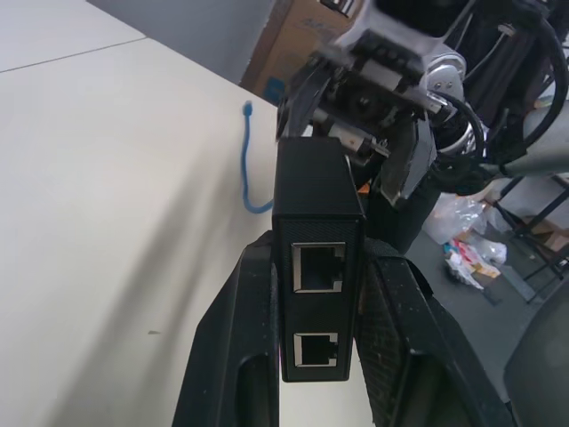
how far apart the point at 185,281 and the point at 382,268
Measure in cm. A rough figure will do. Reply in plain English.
Taking depth into account, the point at 185,281 and the point at 382,268 are 19 cm apart.
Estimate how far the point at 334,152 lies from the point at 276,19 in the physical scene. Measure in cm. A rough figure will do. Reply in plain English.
Taking depth into account, the point at 276,19 and the point at 334,152 are 113 cm apart.
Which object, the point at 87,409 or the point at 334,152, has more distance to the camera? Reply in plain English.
Between the point at 87,409 and the point at 334,152, the one lying at greater depth is the point at 87,409.
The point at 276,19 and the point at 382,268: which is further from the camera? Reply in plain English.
Comparing the point at 276,19 with the point at 382,268, the object at greater depth is the point at 276,19.
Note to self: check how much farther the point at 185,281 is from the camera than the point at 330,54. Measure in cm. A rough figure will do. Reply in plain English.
Relative to the point at 330,54, the point at 185,281 is further back by 7 cm.
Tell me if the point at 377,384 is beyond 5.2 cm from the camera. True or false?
true
